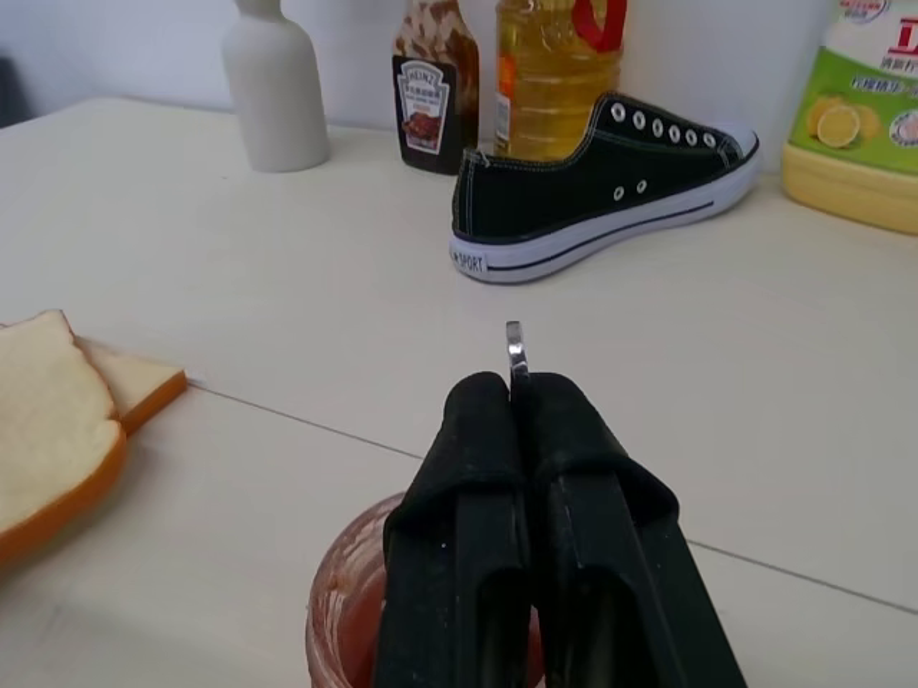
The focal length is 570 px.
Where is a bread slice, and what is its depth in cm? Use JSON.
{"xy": [62, 436], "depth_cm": 23.0}
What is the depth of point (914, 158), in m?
0.36
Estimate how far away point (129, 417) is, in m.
0.26
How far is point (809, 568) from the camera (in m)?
0.20
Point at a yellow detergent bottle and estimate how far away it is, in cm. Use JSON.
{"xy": [560, 60], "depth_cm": 41.8}
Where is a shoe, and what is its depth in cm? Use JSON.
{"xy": [649, 171], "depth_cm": 37.3}
